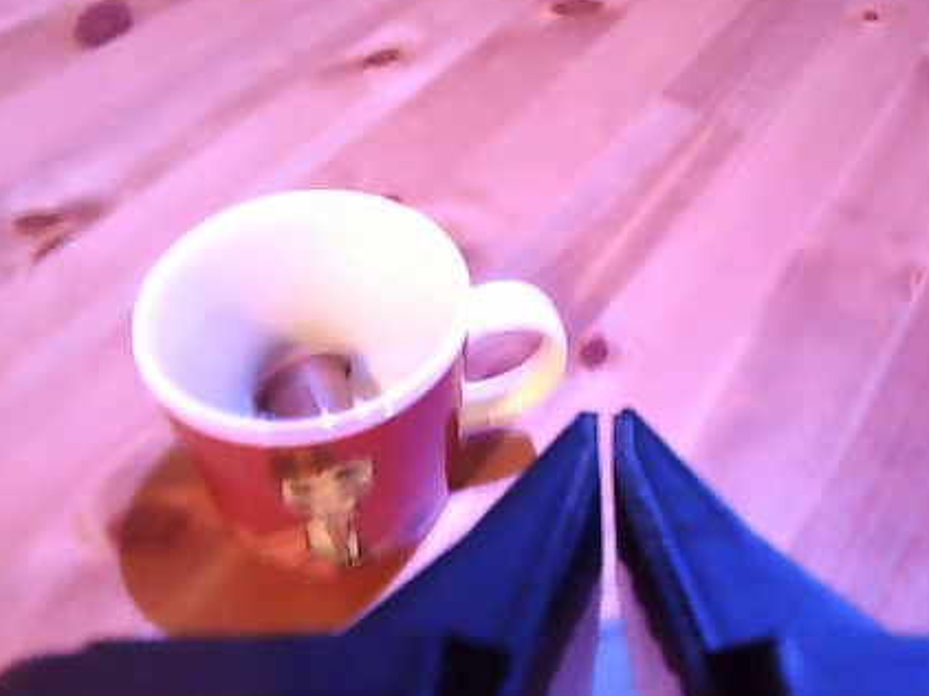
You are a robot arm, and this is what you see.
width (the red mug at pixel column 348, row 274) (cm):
9
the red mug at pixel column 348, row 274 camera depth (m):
0.29
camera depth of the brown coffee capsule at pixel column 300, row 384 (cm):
30
